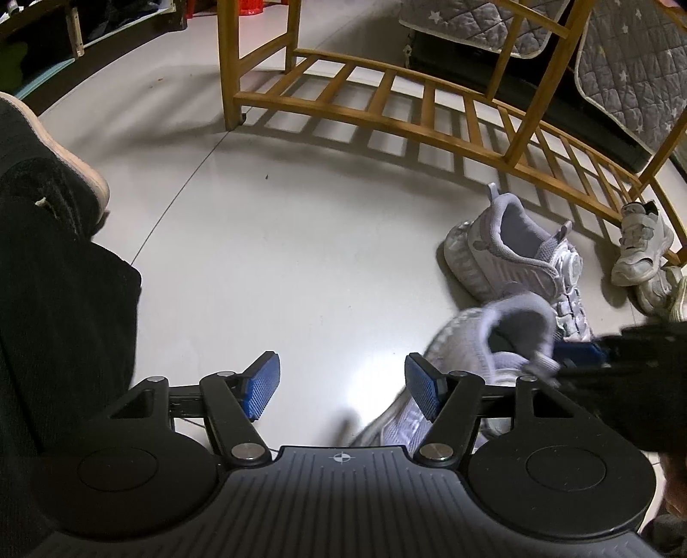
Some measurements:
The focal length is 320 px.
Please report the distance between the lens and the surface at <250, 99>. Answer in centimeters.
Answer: 34.5
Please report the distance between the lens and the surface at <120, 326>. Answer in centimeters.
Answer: 20.4
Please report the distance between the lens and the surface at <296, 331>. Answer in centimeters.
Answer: 24.8
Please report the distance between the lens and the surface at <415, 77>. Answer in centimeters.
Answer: 46.0
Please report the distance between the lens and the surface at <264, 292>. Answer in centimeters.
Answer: 26.3
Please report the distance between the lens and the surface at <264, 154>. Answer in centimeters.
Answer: 35.9
